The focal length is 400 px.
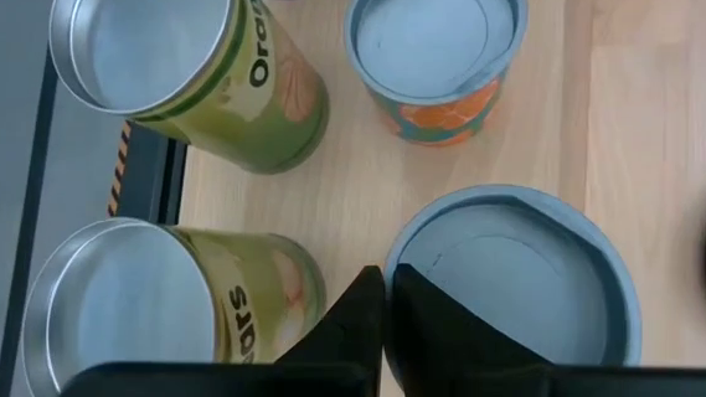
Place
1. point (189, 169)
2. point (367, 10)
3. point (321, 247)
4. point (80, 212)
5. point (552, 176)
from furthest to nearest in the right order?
1. point (80, 212)
2. point (189, 169)
3. point (321, 247)
4. point (552, 176)
5. point (367, 10)

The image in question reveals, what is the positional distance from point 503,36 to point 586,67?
0.374 feet

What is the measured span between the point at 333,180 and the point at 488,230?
10.6cm

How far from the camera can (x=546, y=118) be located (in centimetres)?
18.5

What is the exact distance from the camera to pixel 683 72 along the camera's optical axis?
21.4cm

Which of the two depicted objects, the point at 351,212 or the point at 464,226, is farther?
the point at 351,212

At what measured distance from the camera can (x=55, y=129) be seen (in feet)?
4.14

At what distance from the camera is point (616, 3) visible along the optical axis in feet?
0.74

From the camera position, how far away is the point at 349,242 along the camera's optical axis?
19.8 cm

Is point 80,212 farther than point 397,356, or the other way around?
point 80,212

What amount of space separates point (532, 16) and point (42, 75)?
63.50 inches

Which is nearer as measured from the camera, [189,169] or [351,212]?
[351,212]

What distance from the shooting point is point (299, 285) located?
0.17 m

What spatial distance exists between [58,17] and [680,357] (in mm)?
301

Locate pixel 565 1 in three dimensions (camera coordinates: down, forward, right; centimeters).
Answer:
(-9.2, 19.0, 9.9)

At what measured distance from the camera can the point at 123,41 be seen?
12.6 centimetres

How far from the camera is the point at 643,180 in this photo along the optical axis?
0.21 metres

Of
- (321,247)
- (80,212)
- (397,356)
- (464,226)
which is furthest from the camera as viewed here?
(80,212)

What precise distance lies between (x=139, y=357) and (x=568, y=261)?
12.3 cm

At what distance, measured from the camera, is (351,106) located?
0.685 ft

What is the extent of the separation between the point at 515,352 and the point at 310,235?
152 millimetres

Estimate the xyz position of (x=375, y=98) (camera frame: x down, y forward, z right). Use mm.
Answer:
(-39, 159, 9)

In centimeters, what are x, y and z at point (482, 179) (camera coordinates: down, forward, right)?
(-0.9, 18.7, 6.0)
